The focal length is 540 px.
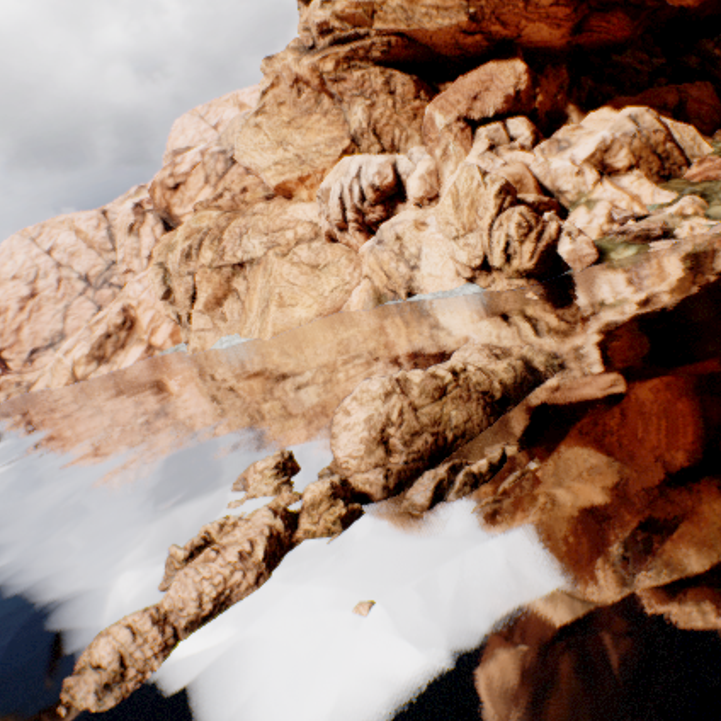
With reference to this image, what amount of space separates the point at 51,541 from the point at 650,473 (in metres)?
20.2

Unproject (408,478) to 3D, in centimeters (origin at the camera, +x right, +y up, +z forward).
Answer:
(131, -313, 1540)

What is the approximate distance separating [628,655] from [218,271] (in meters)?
57.2

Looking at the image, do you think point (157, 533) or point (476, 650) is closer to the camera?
point (476, 650)

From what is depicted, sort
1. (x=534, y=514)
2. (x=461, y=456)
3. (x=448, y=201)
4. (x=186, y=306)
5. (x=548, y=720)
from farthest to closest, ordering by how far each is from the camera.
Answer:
(x=186, y=306) → (x=448, y=201) → (x=461, y=456) → (x=534, y=514) → (x=548, y=720)

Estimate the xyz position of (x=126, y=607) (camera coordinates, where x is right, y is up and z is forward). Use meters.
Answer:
(-5.98, -6.19, 14.73)

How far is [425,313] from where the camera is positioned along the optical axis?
120 feet

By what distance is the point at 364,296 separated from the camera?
48.9 m

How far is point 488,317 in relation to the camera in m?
29.7

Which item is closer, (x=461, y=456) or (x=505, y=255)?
(x=461, y=456)

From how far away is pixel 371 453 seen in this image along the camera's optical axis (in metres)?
15.8

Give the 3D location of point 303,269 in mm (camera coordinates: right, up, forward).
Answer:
(-5910, 9549, 55140)

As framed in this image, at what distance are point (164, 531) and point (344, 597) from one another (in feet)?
28.6

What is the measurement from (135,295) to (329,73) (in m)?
43.1

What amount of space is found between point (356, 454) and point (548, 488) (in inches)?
209

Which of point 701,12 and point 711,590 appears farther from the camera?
point 701,12

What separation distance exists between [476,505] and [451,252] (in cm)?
2750

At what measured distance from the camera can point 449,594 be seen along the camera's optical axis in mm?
11031

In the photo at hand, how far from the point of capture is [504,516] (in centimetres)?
1269

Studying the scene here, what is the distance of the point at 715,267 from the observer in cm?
2405

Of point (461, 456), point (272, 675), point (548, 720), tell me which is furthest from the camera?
point (461, 456)

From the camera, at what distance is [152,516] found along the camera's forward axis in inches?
782

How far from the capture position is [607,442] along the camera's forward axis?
13989 millimetres
